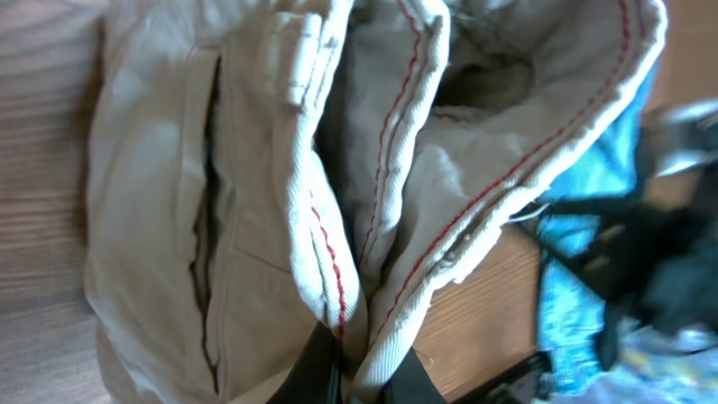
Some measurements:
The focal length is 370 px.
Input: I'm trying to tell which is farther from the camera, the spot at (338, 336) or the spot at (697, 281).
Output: The spot at (697, 281).
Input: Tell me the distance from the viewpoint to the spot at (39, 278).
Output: 24.8 centimetres.
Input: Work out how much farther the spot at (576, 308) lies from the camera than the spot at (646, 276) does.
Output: 39.8 centimetres.
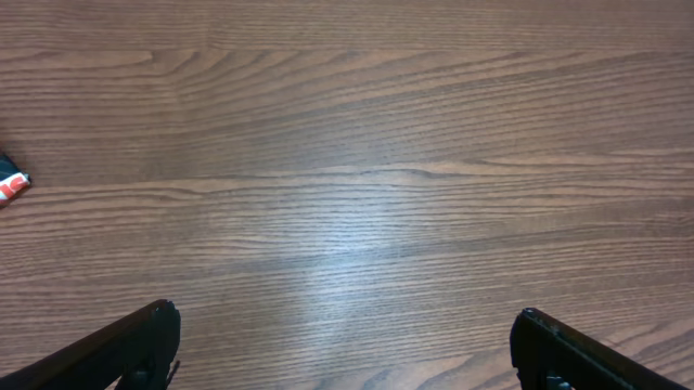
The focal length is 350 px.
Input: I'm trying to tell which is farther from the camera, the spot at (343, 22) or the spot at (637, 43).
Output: The spot at (637, 43).
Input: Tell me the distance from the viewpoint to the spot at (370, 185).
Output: 30.3 centimetres.
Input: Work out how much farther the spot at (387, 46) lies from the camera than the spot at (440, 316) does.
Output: 6.7 centimetres.
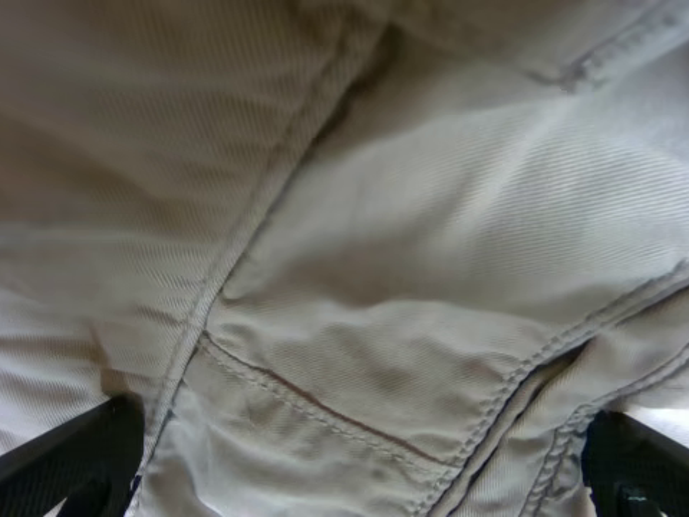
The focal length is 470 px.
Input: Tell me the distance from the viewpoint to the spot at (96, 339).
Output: 9.5 centimetres.
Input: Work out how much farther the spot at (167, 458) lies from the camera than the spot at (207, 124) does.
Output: 2.9 centimetres.
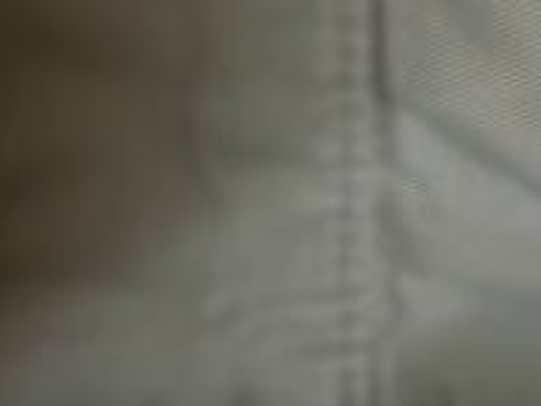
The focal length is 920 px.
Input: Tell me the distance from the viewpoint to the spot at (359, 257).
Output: 10.1 centimetres.
